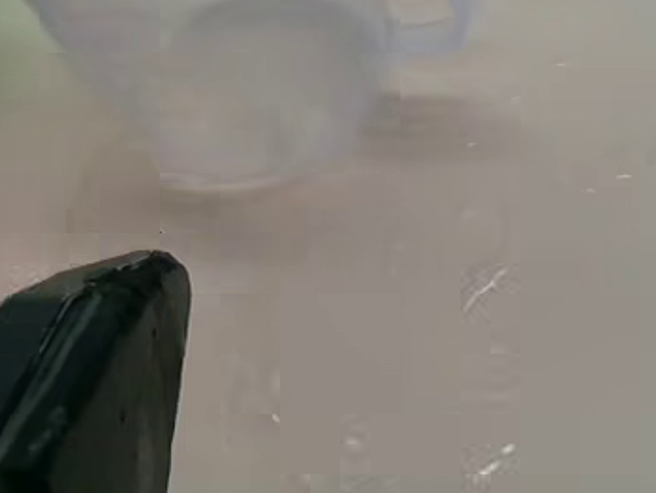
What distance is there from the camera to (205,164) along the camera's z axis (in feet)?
0.702

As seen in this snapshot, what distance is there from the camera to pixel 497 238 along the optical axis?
19.3cm

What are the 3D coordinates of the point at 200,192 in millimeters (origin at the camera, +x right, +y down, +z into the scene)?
(-36, -15, 217)

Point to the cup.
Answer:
[203,21]

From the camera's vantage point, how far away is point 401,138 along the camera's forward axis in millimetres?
216

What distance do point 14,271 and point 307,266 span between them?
83 mm

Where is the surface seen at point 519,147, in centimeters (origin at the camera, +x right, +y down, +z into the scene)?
(5.5, -2.8, 20.7)

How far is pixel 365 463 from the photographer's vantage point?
0.160 meters

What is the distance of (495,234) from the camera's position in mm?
194

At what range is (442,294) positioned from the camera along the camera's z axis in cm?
18.6

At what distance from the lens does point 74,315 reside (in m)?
0.072

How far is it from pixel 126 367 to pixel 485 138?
0.521 feet

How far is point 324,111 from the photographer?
210 mm

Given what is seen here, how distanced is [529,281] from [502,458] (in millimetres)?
49

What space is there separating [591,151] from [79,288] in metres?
0.163
